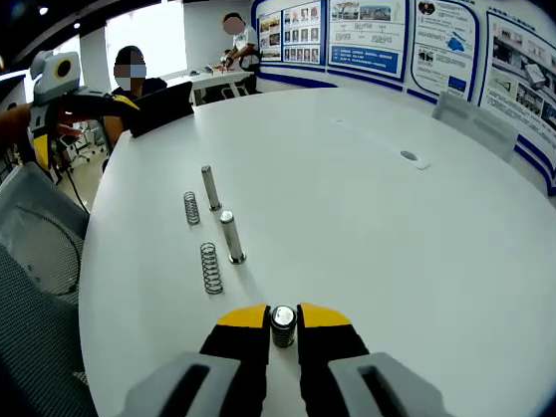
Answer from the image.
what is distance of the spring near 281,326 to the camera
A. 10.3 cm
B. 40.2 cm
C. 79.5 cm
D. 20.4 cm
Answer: A
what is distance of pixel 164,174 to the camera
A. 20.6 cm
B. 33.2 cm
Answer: B
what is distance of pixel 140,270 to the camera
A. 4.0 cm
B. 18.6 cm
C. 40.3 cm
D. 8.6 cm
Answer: B
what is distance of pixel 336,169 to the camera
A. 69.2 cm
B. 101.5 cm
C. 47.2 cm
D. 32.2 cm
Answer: D
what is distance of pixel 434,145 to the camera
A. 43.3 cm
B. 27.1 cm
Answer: A
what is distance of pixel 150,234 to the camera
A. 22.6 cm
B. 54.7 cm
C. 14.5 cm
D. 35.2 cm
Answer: A
